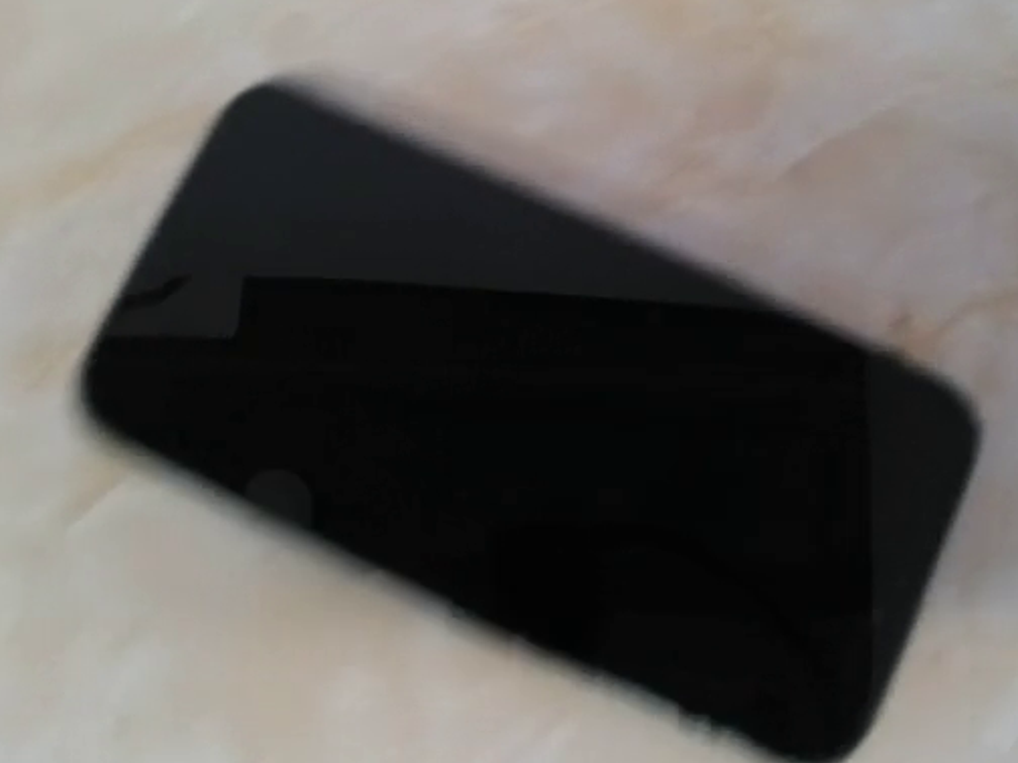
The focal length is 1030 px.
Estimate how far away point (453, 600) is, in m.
0.16
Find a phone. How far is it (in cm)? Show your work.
Location: (651, 473)
Opposite edges: (150, 241), (921, 596)
Apparent size = √((921 - 150)² + (596 - 241)²) = 849 px
True size ≈ 14.3 cm
Depth = focal length · true size / apparent size = 1030 · 14.3 / 849 = 17.3 cm
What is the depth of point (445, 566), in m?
0.16
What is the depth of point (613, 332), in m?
0.17
